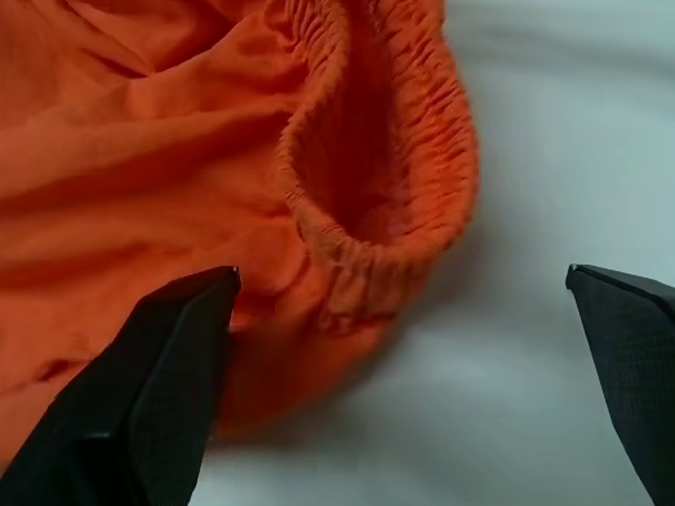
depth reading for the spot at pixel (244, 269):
10.5 cm
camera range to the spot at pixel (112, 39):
13.0 cm
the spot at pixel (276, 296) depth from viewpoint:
10.1 cm
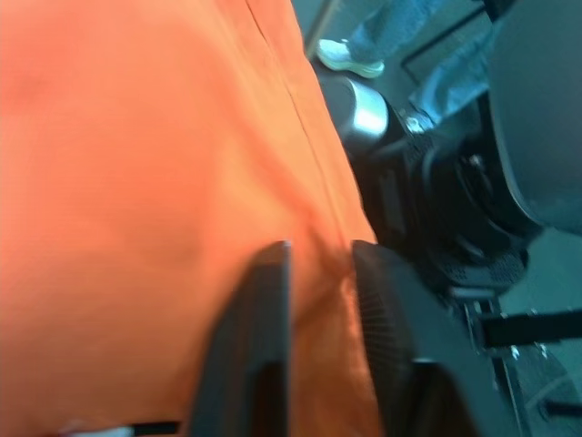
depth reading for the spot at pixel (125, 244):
7.9 cm
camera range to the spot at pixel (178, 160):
9.1 cm
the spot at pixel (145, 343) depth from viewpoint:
7.7 cm
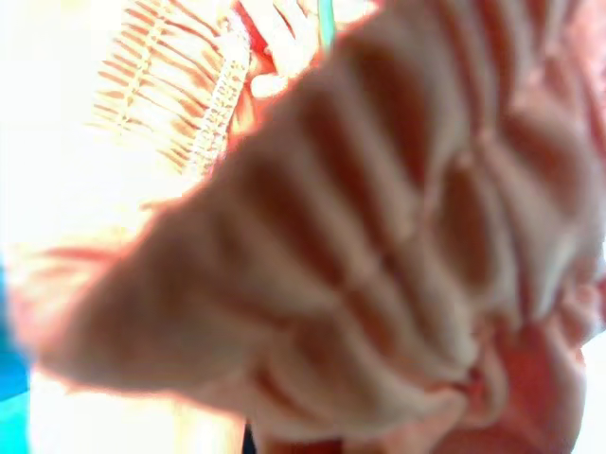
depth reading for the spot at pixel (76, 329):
13.2 cm
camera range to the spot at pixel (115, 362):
13.3 cm
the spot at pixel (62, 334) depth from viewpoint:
13.1 cm
